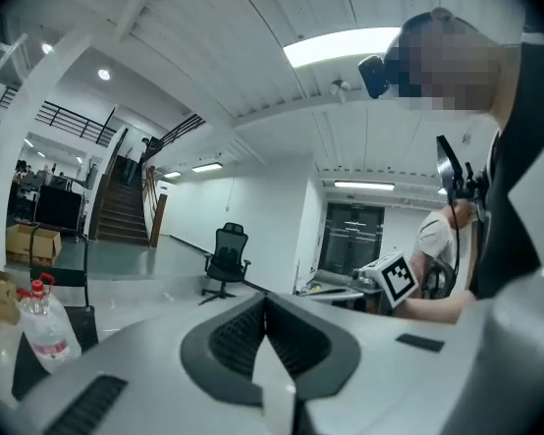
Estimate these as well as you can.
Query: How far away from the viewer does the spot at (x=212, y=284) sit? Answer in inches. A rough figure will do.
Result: Looks like 90 in.
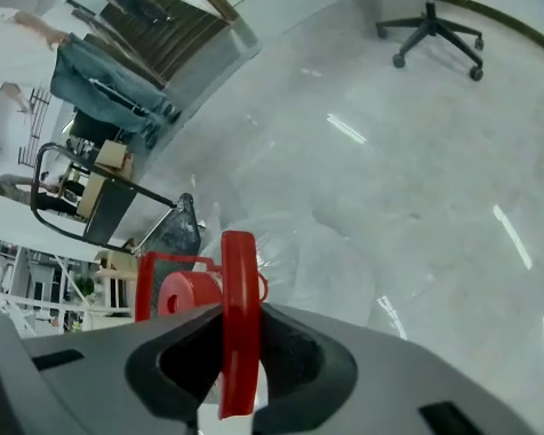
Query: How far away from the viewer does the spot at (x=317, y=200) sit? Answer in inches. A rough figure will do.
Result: Looks like 27 in.
